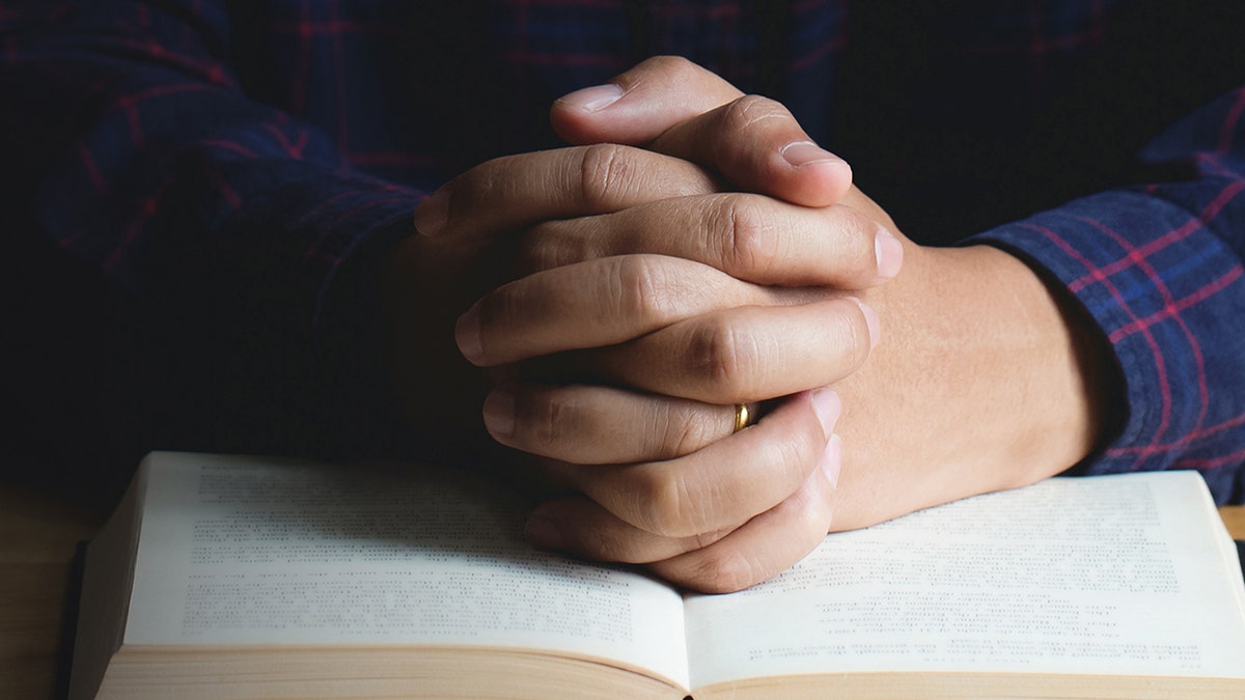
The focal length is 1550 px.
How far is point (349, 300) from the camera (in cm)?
46.3
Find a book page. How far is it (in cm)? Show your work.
Pixel: (375, 568)
Edge pixels: (141, 538), (679, 608)
Span in the image = sqrt((679 - 141)**2 + (608 - 538)**2) = 543 px
Physical span ~ 13.5 cm
Distance from the camera = focal length * physical span / span in the image = 1550 * 13.5 / 543 = 38.5 cm
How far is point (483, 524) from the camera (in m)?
0.413
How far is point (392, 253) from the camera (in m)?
0.457
